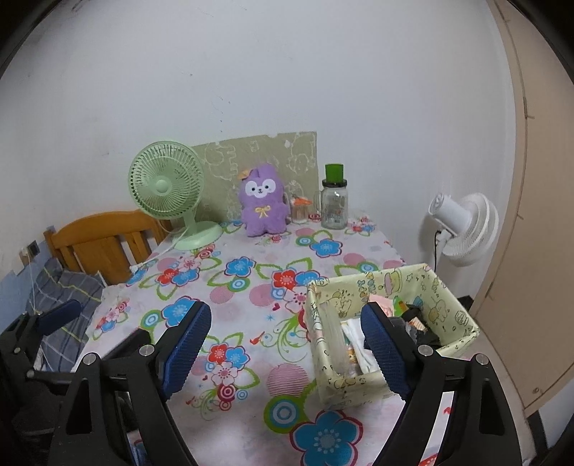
- Given the spot at (185,243) and the spot at (326,296), return the one closer to the camera. Tell me briefly.
- It's the spot at (326,296).
- Give the 3D distance separating the spot at (185,243) and the spot at (189,330). Round it. Tell me briefly.
- Looks like 0.59 metres.
- At what distance from the camera does the spot at (300,293) appear? Round it. Tell me briefly.
- Maybe 0.42 metres.
